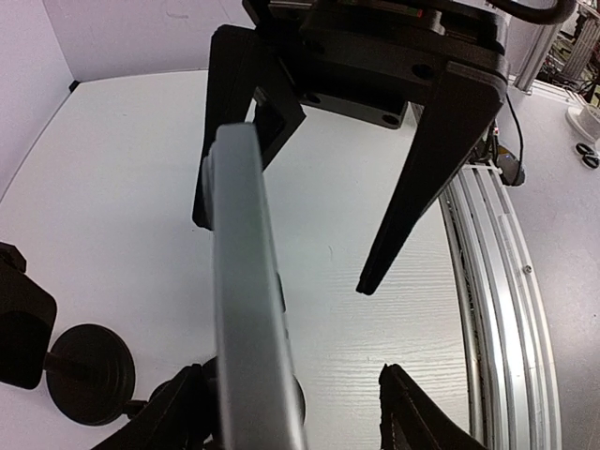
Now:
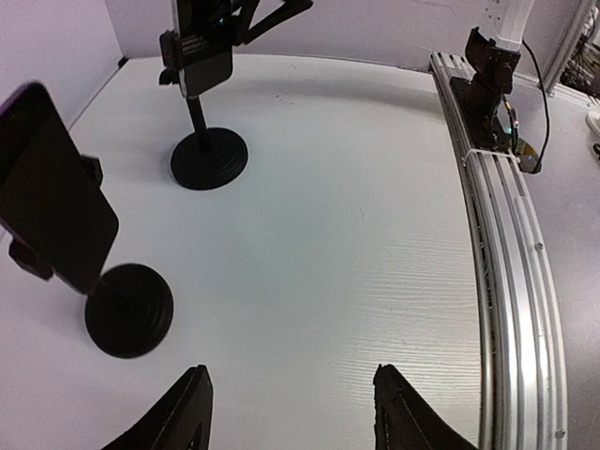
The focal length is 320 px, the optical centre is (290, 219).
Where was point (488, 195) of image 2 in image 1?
[470, 214]
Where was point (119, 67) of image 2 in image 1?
[71, 91]
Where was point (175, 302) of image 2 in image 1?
[136, 360]
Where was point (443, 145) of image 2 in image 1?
hidden
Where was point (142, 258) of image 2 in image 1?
[98, 315]
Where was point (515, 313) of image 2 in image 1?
[503, 347]
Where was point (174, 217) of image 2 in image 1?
[127, 267]
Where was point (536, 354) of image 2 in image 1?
[527, 388]
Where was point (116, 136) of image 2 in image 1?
[66, 173]
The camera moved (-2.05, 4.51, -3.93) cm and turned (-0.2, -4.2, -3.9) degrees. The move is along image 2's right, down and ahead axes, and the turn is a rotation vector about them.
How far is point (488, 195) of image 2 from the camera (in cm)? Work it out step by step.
Same point in image 1: (470, 214)
Lens distortion: too large to triangulate
Estimated depth ≈ 39.1 cm
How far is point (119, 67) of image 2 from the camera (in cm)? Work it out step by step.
Same point in image 1: (71, 91)
Lens distortion: too large to triangulate
Estimated depth ≈ 67.3 cm
